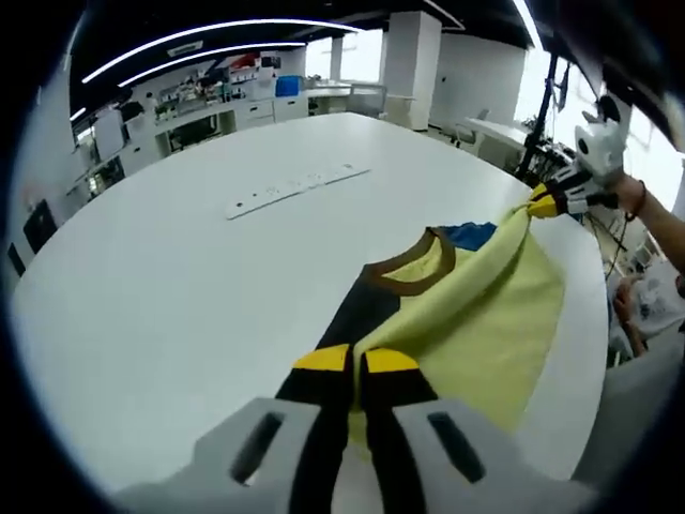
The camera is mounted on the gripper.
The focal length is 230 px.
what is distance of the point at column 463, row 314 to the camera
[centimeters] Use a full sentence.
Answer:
The camera is separated from the point at column 463, row 314 by 17.7cm.
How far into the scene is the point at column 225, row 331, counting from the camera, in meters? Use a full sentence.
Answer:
The estimated depth of the point at column 225, row 331 from the camera is 0.182m.
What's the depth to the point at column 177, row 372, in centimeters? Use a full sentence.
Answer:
In camera coordinates, the point at column 177, row 372 has a depth of 14.1cm.
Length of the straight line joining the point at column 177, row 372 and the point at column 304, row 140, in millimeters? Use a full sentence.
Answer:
From the point at column 177, row 372 to the point at column 304, row 140 it is 625mm.
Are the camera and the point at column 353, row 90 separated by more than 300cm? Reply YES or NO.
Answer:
NO.
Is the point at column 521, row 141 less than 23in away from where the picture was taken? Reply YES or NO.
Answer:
NO.
